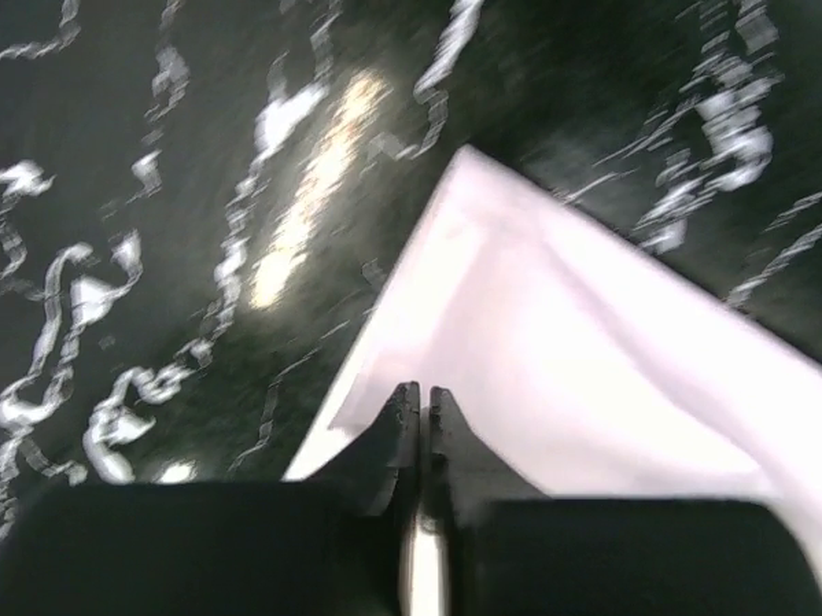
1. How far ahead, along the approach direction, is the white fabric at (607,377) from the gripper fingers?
4.0 centimeters in the pointing direction.
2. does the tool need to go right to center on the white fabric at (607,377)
Yes
